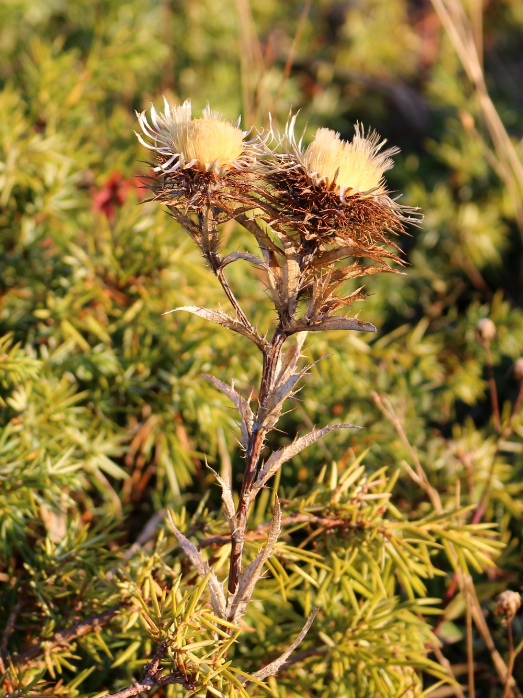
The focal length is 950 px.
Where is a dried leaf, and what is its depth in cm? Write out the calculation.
Position in the image: (255, 569)
Edges: (231, 620), (279, 501)
Span in pixels = √((279 − 231)² + (620 − 501)²) = 128 px
Real span ≈ 2.6 cm
Depth = focal length × real span / span in pixels = 950 × 2.6 / 128 = 19.3 cm
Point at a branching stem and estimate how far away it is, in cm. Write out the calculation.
Position in the image: (253, 457)
Edges: (230, 593), (278, 326)
Span in pixels = √((278 − 230)² + (593 − 326)²) = 271 px
Real span ≈ 5.3 cm
Depth = focal length × real span / span in pixels = 950 × 5.3 / 271 = 18.6 cm
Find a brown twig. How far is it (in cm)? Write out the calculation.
Position in the image: (67, 635)
Edges: (12, 662), (123, 605)
Span in pixels = √((123 − 12)² + (662 − 605)²) = 125 px
Real span ≈ 2.8 cm
Depth = focal length × real span / span in pixels = 950 × 2.8 / 125 = 21.3 cm
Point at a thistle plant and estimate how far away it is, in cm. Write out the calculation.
Position in the image: (295, 263)
Edges: (232, 620), (292, 117)
Span in pixels = √((292 − 232)² + (620 − 117)²) = 507 px
Real span ≈ 9.6 cm
Depth = focal length × real span / span in pixels = 950 × 9.6 / 507 = 18.0 cm
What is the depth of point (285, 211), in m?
0.179
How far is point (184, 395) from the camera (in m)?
0.272
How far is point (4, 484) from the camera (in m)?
0.231
